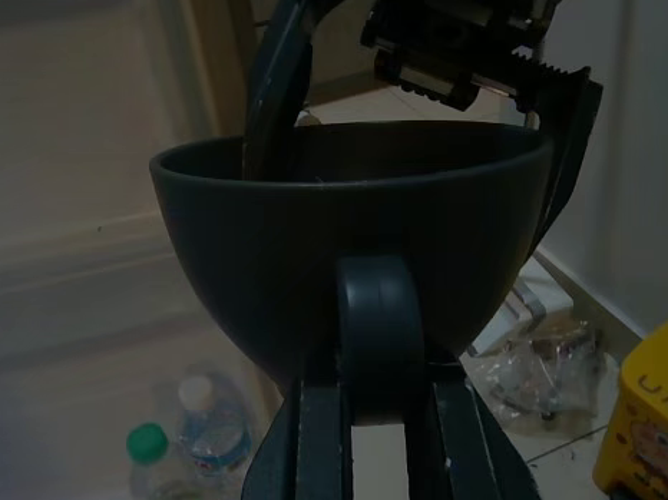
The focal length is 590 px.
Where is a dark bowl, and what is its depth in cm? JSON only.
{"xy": [445, 195], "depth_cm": 10.3}
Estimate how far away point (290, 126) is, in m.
0.19
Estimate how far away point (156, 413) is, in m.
0.48
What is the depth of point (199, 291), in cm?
13.9
